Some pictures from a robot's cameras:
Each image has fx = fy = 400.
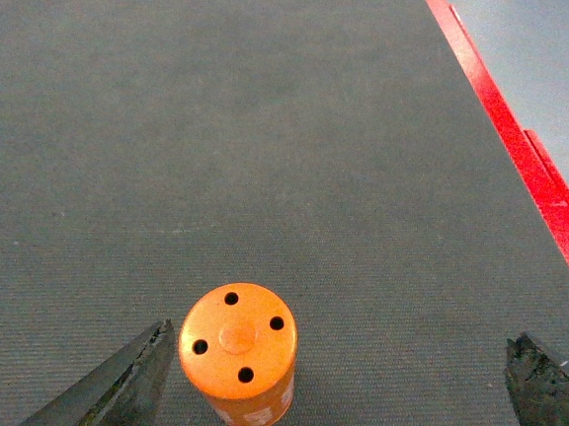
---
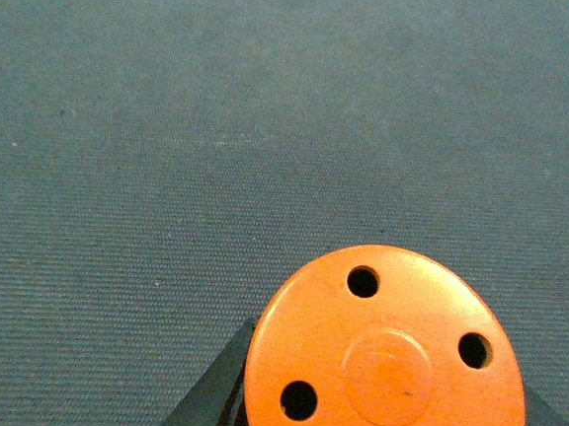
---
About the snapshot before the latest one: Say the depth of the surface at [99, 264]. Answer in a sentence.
Looking through the camera, the surface at [99, 264] is about 9.9 in away.

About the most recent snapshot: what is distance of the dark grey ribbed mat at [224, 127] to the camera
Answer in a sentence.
From the lens, the dark grey ribbed mat at [224, 127] is about 8.9 in away.

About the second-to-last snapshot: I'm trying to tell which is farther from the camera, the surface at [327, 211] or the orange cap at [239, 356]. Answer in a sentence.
For the surface at [327, 211] versus the orange cap at [239, 356], the deeper object is the surface at [327, 211].

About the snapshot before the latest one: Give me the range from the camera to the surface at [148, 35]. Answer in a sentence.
The photo places the surface at [148, 35] at a depth of 17.8 in.

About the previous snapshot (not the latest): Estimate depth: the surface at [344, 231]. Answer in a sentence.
Along the camera's viewing axis, the surface at [344, 231] is 10.6 in out.

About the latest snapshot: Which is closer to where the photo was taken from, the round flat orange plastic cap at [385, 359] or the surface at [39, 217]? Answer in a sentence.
Of the round flat orange plastic cap at [385, 359] and the surface at [39, 217], nearest the camera position is the round flat orange plastic cap at [385, 359].

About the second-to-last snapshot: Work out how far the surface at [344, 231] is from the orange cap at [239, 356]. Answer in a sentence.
Between the surface at [344, 231] and the orange cap at [239, 356], the distance is 5.9 in.

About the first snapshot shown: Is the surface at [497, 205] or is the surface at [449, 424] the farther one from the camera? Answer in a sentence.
Between the surface at [497, 205] and the surface at [449, 424], the more distant from the lens is the surface at [497, 205].

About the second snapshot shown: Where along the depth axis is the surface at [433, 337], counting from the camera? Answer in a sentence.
Looking through the camera, the surface at [433, 337] is about 2.6 in away.

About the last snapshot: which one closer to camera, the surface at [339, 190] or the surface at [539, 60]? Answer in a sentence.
Of the surface at [339, 190] and the surface at [539, 60], the one in front from the camera's view is the surface at [339, 190].

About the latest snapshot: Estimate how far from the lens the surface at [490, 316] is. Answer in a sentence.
Along the camera's viewing axis, the surface at [490, 316] is 2.7 in out.

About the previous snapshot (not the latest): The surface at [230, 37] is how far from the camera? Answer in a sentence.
In camera coordinates, the surface at [230, 37] has a depth of 17.8 in.

